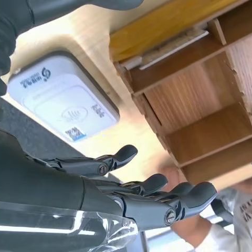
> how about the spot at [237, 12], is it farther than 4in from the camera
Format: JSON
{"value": true}
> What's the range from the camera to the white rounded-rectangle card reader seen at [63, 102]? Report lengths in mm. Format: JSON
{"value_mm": 301}
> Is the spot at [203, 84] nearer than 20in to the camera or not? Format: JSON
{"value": true}
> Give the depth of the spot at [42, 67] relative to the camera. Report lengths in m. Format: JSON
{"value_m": 0.268}
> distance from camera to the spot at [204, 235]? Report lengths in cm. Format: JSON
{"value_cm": 67.3}
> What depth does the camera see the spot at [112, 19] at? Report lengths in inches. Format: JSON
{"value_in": 10.3}
